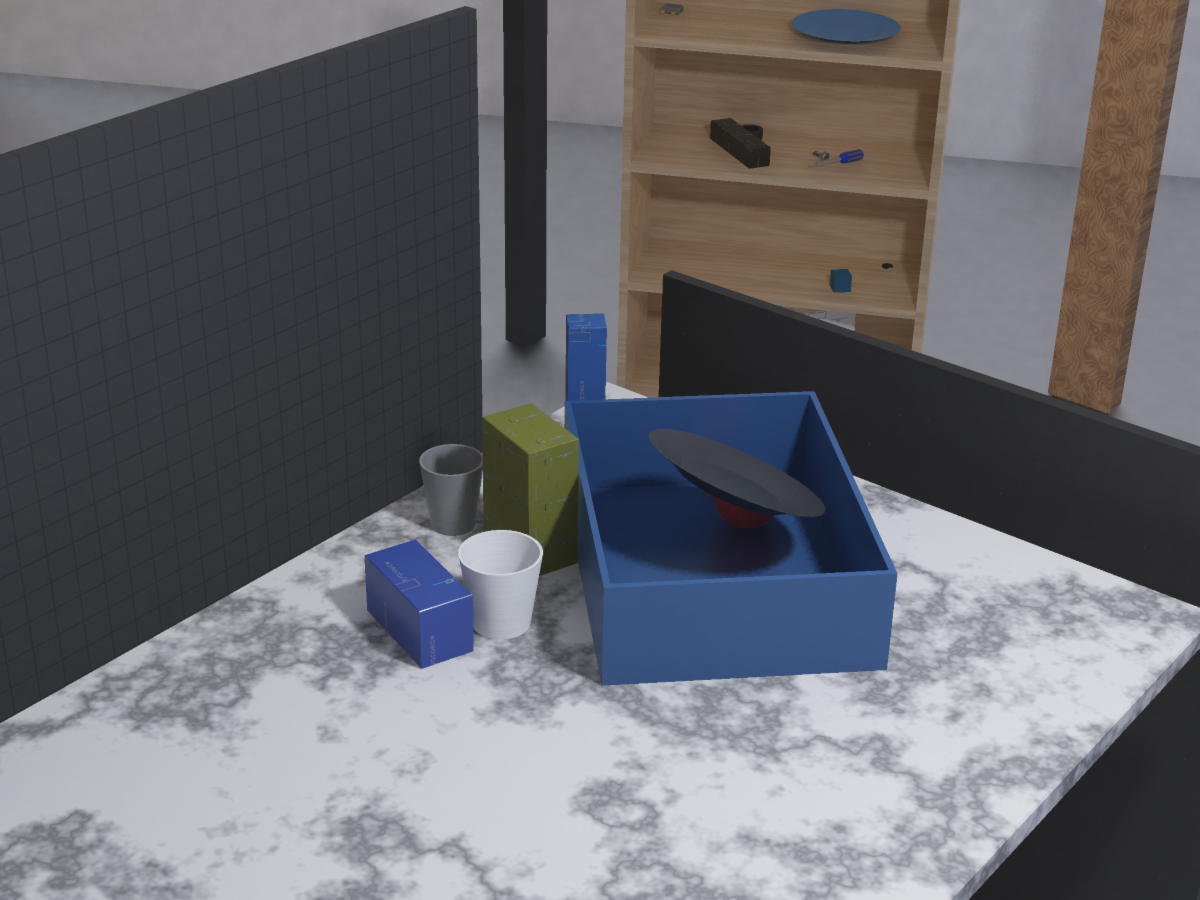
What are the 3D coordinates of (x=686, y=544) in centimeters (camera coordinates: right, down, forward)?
(10.0, 10.9, 220.3)

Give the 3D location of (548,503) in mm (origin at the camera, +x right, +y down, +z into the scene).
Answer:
(-57, 59, 2105)

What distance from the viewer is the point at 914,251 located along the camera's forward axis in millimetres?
4039

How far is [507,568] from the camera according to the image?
2.071 meters

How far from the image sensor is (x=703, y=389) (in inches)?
103.85

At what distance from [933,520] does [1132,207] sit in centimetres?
180.4

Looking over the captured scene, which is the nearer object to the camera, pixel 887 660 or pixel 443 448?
pixel 887 660

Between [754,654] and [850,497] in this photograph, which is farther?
[850,497]

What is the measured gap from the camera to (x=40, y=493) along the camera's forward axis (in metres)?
2.154

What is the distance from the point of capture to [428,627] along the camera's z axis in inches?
77.45

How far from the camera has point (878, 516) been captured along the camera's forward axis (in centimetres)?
227.0

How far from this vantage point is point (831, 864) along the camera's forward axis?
1737 millimetres

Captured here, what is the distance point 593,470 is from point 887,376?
41.3cm

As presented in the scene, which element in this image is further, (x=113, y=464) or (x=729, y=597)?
(x=113, y=464)

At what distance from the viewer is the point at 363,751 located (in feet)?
6.128

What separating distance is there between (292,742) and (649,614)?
0.376 m

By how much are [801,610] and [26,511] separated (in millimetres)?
876
